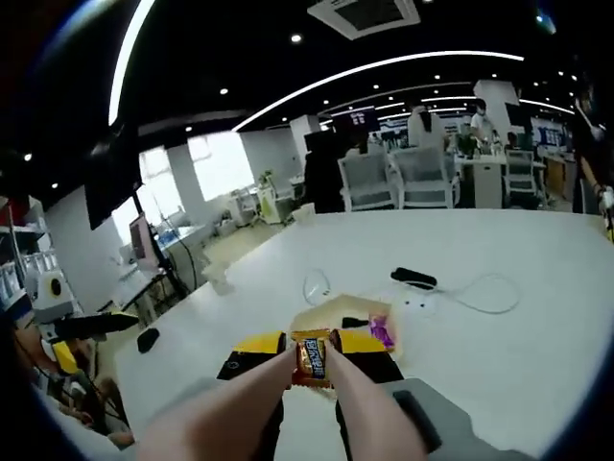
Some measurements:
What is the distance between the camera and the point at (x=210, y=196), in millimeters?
The camera is 4512 millimeters from the point at (x=210, y=196).
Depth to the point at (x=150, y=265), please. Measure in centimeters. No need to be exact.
Looks like 66 centimeters.
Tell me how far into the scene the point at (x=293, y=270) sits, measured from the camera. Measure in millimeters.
I'd estimate 629 millimeters.
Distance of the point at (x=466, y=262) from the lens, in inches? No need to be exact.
It's 16 inches away.
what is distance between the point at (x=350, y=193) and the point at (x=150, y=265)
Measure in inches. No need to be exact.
That's roughly 66 inches.
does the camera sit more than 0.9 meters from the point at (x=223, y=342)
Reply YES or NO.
NO
